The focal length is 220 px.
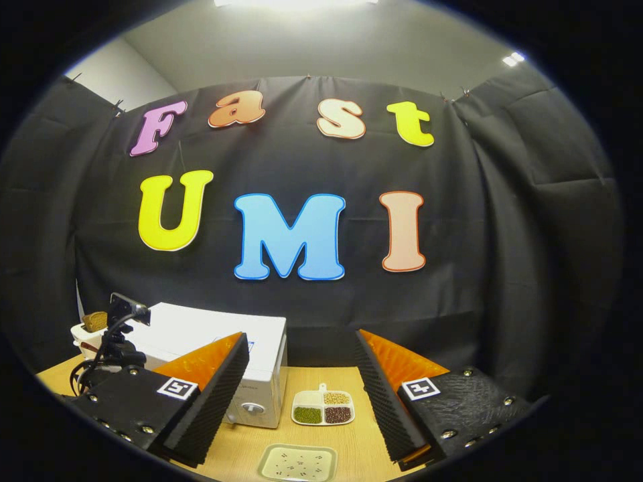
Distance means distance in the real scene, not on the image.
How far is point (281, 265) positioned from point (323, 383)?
1.429ft

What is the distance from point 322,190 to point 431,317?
23.93 inches

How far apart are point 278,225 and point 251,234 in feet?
0.295

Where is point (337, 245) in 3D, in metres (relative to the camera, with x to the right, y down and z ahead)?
(0.050, 0.015, 0.650)

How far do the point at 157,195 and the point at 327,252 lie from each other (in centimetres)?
63.6

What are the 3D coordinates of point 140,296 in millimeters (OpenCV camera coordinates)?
(-651, 227, 549)

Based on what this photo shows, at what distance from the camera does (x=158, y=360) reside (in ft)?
0.769

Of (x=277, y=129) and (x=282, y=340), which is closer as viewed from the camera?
(x=282, y=340)

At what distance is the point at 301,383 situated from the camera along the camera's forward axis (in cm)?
49.9

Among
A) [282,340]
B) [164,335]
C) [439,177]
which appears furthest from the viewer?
[439,177]

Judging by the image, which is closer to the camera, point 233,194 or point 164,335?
point 164,335

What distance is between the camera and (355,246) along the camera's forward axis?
0.654 meters

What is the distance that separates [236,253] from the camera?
0.614m

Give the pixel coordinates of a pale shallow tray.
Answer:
(298, 463)

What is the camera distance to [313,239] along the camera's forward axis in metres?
0.643

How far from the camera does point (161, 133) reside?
23.09 inches

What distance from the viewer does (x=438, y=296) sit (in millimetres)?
642

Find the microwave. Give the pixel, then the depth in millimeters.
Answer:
(266, 353), 343 millimeters

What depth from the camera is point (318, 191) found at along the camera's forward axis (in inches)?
25.77
